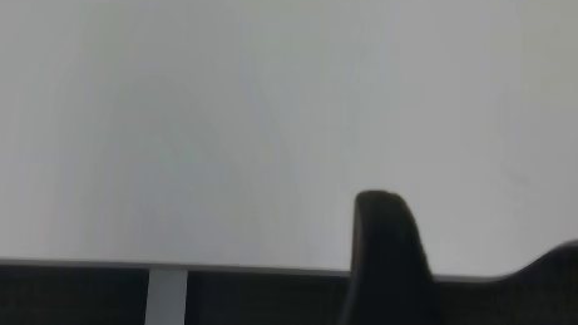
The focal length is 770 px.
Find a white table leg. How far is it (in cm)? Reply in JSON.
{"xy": [168, 314], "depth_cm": 129.4}
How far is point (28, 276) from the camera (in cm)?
134.2
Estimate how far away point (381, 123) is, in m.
0.52
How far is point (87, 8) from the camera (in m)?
0.56
